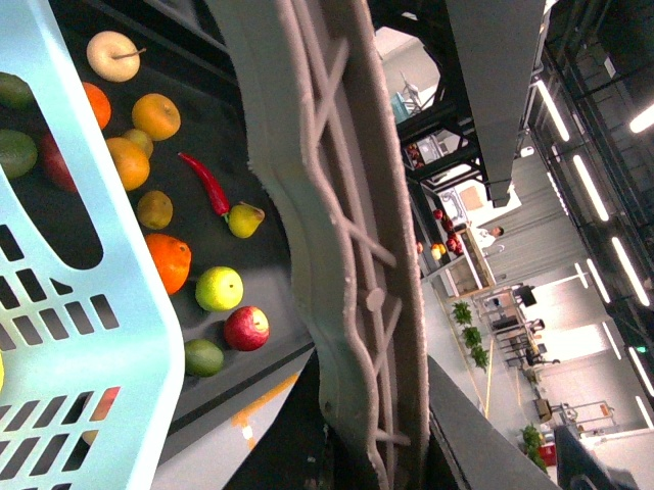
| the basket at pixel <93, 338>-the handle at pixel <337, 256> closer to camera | The handle. |
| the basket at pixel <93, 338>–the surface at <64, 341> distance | 0.9 inches. |
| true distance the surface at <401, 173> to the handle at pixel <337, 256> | 0.7 inches. |
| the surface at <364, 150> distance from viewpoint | 2.5 inches. |
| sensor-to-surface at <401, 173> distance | 2.5 inches. |
